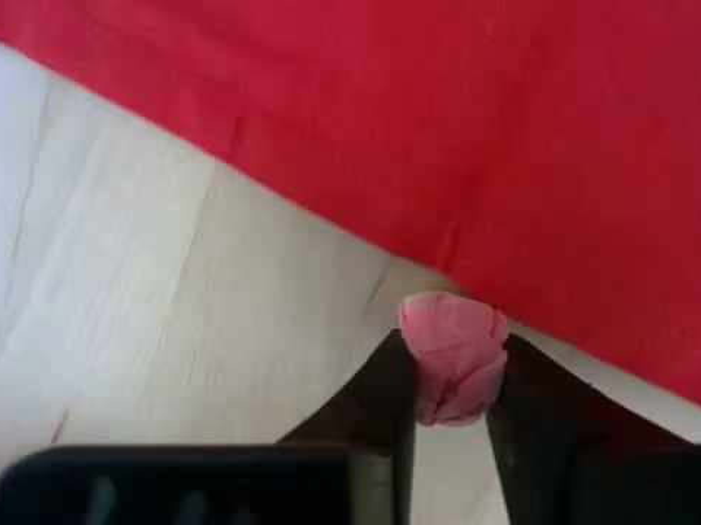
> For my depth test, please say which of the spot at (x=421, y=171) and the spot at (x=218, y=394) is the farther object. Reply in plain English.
That's the spot at (x=218, y=394).
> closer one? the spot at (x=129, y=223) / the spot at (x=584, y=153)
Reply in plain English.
The spot at (x=584, y=153) is the nearer one.
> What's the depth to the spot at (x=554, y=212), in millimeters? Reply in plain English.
Maybe 91 mm.
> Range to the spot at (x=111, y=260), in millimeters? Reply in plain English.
About 124 mm from the camera.
